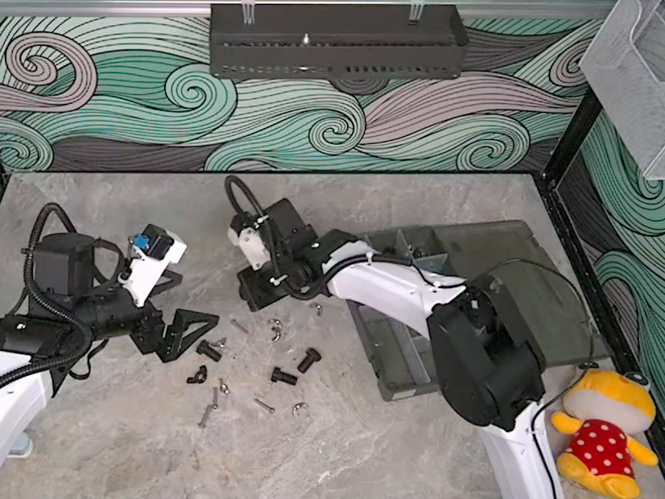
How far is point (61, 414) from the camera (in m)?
0.908
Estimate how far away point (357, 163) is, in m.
1.263
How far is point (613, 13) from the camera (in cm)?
93.4
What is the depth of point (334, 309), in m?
1.032
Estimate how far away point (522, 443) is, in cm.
59.0
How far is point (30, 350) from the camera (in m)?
0.559
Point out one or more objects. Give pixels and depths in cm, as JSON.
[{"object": "silver long screw", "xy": [216, 390], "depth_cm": 92.9}, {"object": "pale green small object", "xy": [20, 449], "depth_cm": 84.2}]
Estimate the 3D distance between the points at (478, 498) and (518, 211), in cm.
59.1
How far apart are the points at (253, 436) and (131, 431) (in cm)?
18.5
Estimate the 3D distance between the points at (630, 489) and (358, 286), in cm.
48.0
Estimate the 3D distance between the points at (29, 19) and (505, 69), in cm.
86.2
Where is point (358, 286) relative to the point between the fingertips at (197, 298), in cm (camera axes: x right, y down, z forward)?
19.7, -2.8, -9.5
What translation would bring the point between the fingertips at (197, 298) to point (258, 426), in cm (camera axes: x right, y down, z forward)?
8.2, 21.0, 11.2
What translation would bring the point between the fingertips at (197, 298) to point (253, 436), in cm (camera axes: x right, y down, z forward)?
7.5, 22.2, 10.4
